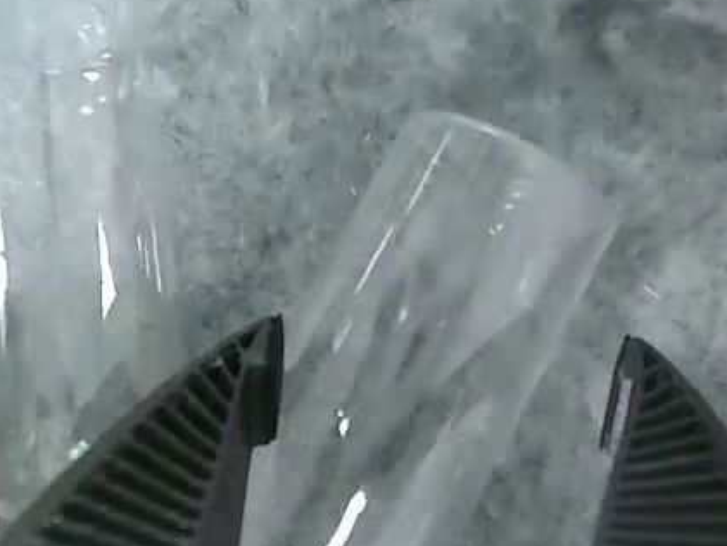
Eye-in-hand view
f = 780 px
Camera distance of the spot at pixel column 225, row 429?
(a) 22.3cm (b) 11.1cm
b
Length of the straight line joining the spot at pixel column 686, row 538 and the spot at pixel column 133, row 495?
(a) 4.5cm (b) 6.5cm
b
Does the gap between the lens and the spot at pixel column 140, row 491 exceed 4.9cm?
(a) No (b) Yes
b
